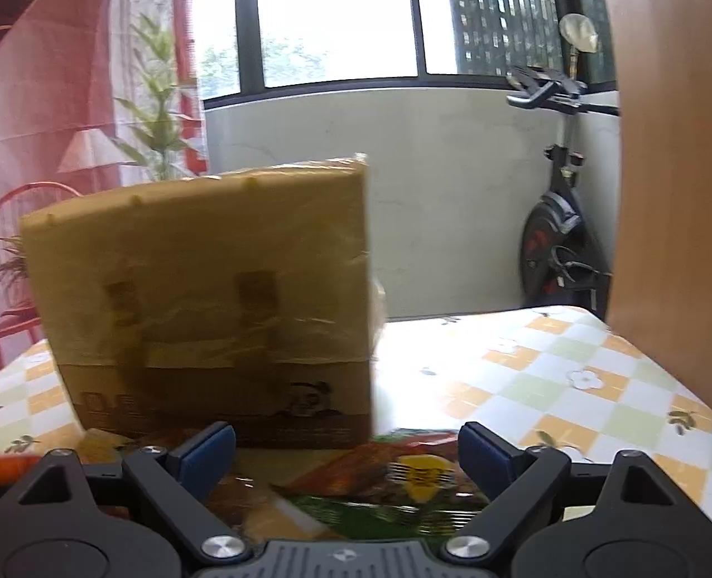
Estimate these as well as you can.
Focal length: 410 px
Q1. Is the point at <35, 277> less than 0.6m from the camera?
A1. Yes

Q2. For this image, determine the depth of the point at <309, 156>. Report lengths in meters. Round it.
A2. It's 1.61m away.

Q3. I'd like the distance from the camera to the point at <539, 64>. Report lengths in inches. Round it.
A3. Roughly 64in.

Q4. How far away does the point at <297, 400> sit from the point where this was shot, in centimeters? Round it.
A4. That's 30cm.

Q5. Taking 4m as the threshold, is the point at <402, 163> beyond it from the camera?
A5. No

